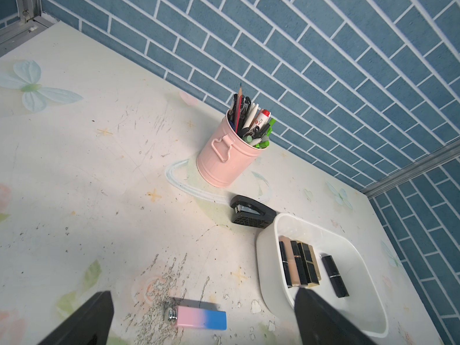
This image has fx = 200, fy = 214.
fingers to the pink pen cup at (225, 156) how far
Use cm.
26.8 centimeters

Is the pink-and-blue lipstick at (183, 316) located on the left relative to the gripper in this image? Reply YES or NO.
YES

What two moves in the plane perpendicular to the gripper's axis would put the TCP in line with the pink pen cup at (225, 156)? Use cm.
4.0 centimeters to the right, 3.1 centimeters down

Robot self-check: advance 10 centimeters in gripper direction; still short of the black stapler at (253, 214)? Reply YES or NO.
YES

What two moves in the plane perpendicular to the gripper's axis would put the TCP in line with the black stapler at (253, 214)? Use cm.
9.4 centimeters to the right, 12.9 centimeters down

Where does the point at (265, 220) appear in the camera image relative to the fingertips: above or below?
above

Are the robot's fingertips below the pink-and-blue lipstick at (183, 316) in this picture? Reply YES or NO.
NO

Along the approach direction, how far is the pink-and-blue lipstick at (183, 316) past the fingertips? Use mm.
83 millimeters

